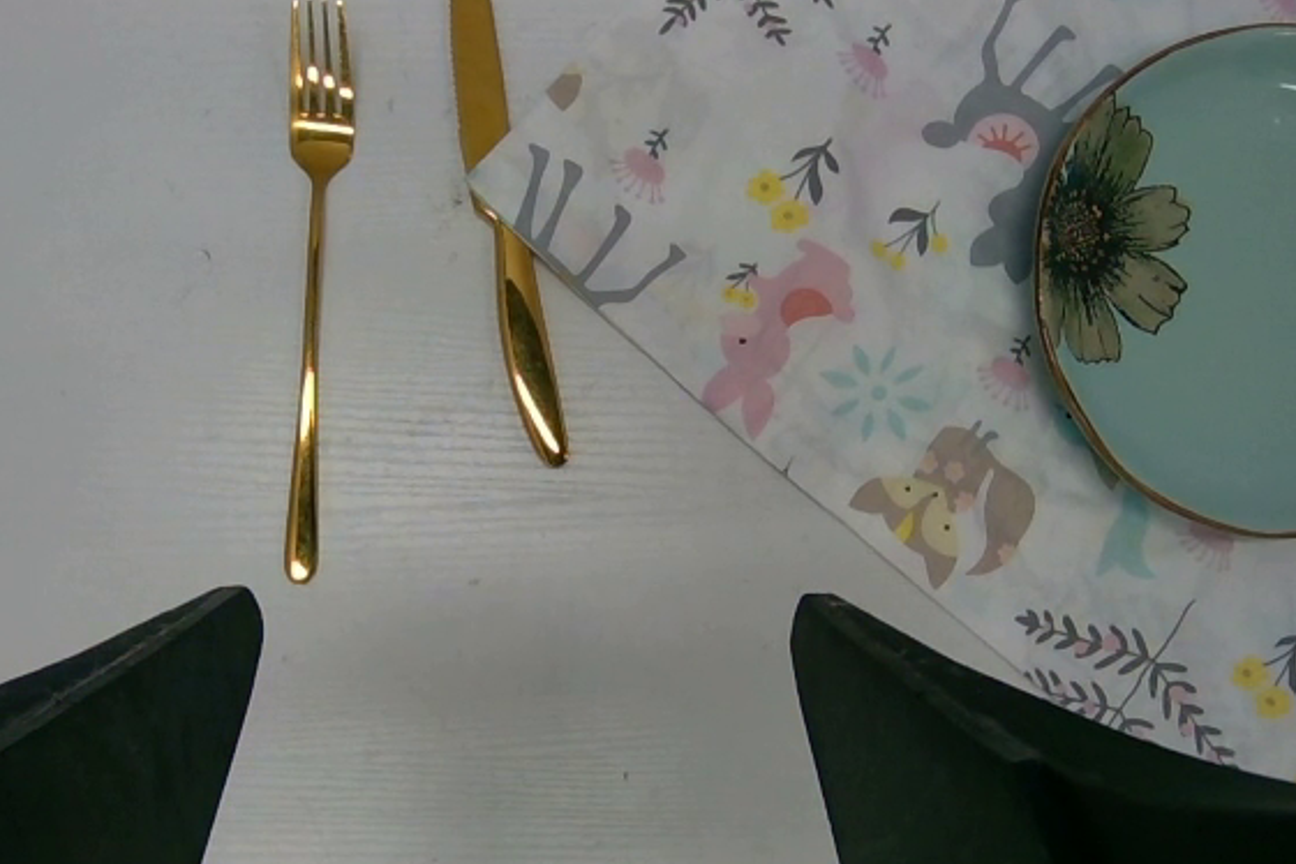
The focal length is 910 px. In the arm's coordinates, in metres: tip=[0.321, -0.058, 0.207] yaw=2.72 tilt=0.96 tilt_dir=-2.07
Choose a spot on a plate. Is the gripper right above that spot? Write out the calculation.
Plate: at (1190, 285)
Going straight down, the gripper lands at: (495, 589)
Offset right in the picture ≈ 0.272 m
Offset up in the picture ≈ 0.119 m
Picture right, in the arm's axes = (cos(yaw), sin(yaw)) = (cos(2.72), sin(2.72)) = (-0.912, 0.409)
Picture up, in the arm's axes = (-sin(yaw), cos(yaw)) = (-0.409, -0.912)
Move = offset right × picture right + offset up × picture up = 0.272 × (-0.912, 0.409) + 0.119 × (-0.409, -0.912) = (-0.297, 0.003) m
Goal = tip + move = (0.321, -0.058) + (-0.297, 0.003) = (0.024, -0.055) m
Length of the move = √((-0.297)² + 0.003²) = 0.297 m
Lined up (within 0.02 m)? 0.297 ≥ 0.02, so no
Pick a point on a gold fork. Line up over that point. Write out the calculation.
Gold fork: at (313, 285)
Going straight down, the gripper lands at: (495, 589)
Offset right in the picture ≈ -0.069 m
Offset up in the picture ≈ 0.113 m
Picture right, in the arm's axes = (cos(yaw), sin(yaw)) = (cos(2.72), sin(2.72)) = (-0.912, 0.409)
Picture up, in the arm's axes = (-sin(yaw), cos(yaw)) = (-0.409, -0.912)
Move = offset right × picture right + offset up × picture up = -0.069 × (-0.912, 0.409) + 0.113 × (-0.409, -0.912) = (0.017, -0.131) m
Goal = tip + move = (0.321, -0.058) + (0.017, -0.131) = (0.338, -0.189) m
Length of the move = √(0.017² + (-0.131)²) = 0.132 m
Lined up before the move (within 0.02 m)? 0.132 ≥ 0.02, so no
